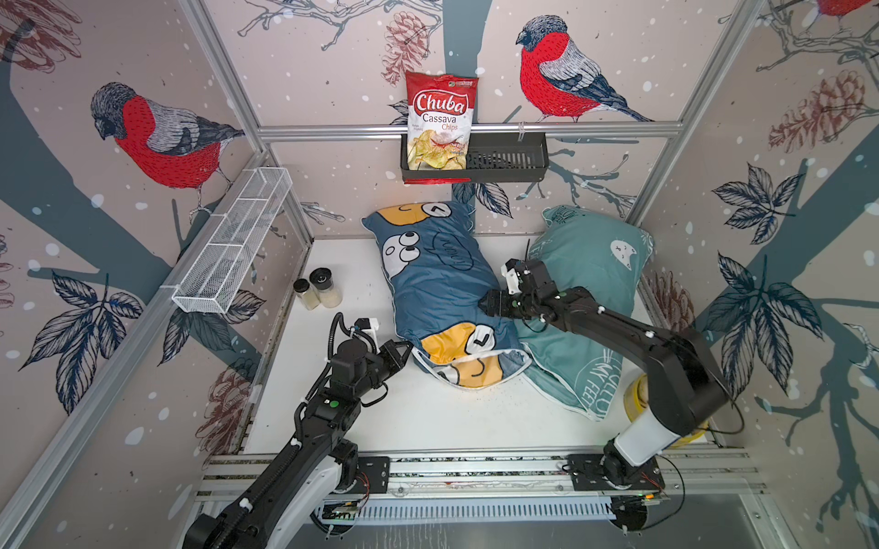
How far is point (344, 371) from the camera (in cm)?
61.3
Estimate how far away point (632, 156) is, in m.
1.037
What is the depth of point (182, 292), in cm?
65.3
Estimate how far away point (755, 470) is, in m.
0.755
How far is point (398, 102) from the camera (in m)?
0.921
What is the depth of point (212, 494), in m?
0.730
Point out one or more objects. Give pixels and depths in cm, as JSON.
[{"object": "red Chuba chips bag", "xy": [442, 108], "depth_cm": 84.2}, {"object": "black wire shelf basket", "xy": [478, 157], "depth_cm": 107.8}, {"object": "white wire mesh basket", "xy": [232, 235], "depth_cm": 80.6}, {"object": "small black-lid spice jar", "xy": [301, 286], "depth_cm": 97.5}, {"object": "large black-lid spice jar", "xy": [321, 277], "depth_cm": 97.1}, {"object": "aluminium frame crossbar", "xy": [653, 131], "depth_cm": 95.3}]
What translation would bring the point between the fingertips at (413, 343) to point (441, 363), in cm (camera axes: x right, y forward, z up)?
6.9, 1.7, -5.2
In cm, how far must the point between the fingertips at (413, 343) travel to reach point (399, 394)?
16.4
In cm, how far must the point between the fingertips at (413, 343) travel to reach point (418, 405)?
17.3
